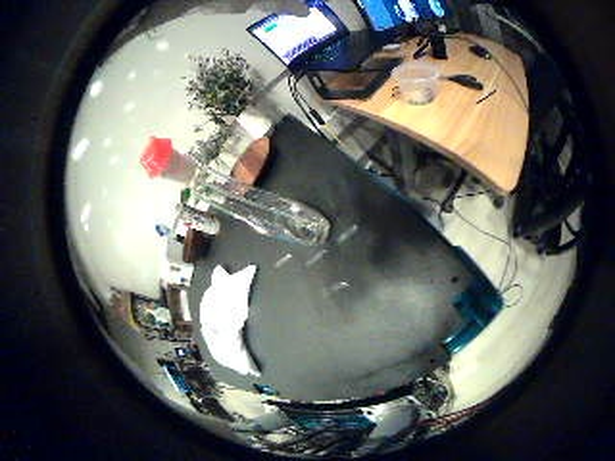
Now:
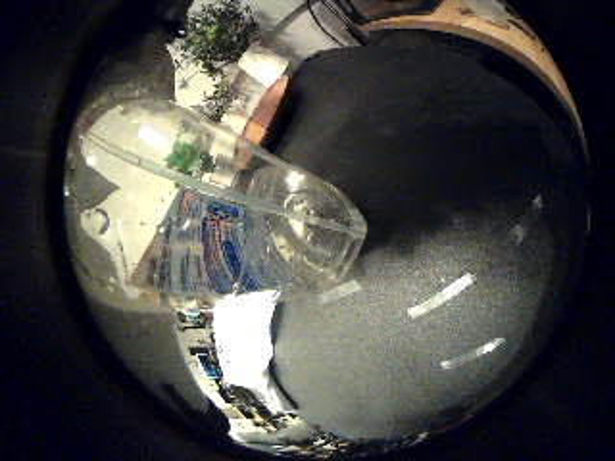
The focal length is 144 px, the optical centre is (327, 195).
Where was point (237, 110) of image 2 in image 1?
[229, 148]
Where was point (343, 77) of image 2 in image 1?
[299, 154]
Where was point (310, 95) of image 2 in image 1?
[281, 158]
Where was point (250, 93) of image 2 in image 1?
[241, 135]
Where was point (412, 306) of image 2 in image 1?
[307, 260]
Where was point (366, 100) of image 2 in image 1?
[304, 176]
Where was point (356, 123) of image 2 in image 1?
[298, 188]
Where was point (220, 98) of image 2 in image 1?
[219, 140]
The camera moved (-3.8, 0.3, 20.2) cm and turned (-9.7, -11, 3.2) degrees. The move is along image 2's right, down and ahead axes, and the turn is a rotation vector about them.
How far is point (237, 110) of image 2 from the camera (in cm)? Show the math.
Same point in image 1: (229, 148)
Lens distortion: too large to triangulate
Estimated depth: about 40.5 cm
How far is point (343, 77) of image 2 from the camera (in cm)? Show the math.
Same point in image 1: (299, 154)
Lens distortion: too large to triangulate
Estimated depth: about 18.6 cm
